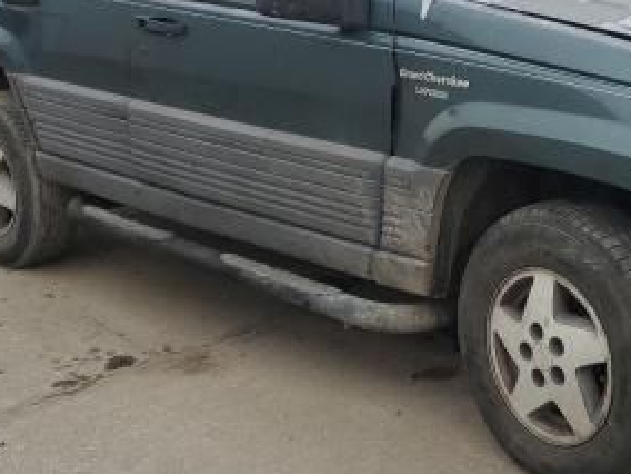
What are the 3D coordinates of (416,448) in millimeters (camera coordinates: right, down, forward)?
(320, 664, 3599)

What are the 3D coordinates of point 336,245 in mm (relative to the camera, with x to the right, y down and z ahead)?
(71, 28, 3733)

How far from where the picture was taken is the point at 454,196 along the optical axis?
3407mm

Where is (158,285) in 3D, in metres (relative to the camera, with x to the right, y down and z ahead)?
(-0.69, 0.21, 5.21)

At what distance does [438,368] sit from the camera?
419 cm

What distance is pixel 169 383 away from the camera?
13.7ft

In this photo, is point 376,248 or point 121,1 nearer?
point 376,248

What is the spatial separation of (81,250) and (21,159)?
715 millimetres

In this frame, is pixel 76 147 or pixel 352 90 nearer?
pixel 352 90

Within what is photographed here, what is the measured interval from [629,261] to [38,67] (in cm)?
292

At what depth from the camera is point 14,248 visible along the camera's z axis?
5.37 m

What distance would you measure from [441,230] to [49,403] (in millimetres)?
1524

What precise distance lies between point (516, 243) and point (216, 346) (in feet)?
5.43

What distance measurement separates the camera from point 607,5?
342cm

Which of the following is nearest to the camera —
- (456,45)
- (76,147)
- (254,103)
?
(456,45)

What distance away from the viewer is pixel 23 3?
16.2 ft

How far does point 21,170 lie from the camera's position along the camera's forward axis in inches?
204

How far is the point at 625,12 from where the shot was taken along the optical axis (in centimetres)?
330

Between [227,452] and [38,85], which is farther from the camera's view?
[38,85]

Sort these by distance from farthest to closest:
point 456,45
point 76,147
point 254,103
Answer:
point 76,147 → point 254,103 → point 456,45

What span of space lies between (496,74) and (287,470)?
1.35 meters

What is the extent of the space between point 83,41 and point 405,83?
68.0 inches

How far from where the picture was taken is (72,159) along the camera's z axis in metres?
4.86
